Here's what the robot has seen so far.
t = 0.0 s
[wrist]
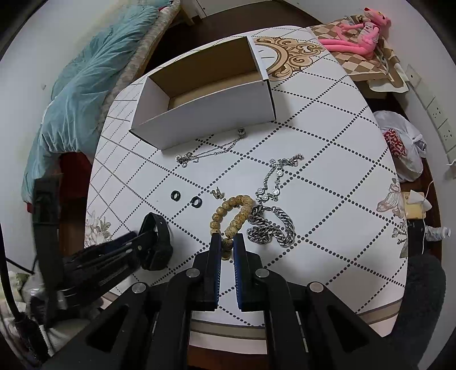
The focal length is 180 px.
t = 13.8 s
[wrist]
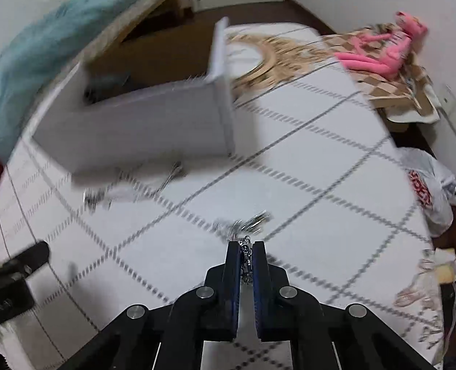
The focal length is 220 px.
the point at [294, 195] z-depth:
15 cm
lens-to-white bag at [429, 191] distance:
37 cm
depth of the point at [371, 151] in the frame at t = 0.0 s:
15 cm
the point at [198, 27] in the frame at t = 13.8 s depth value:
18 cm
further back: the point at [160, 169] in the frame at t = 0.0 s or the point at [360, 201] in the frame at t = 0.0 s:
The point at [160, 169] in the frame at t = 0.0 s
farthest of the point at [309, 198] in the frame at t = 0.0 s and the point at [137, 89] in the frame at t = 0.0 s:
The point at [137, 89] in the frame at t = 0.0 s
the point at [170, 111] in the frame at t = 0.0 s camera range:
17 cm
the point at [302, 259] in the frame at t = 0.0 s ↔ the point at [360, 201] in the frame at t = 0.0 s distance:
9 cm
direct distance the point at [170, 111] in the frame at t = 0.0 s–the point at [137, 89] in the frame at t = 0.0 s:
31 cm
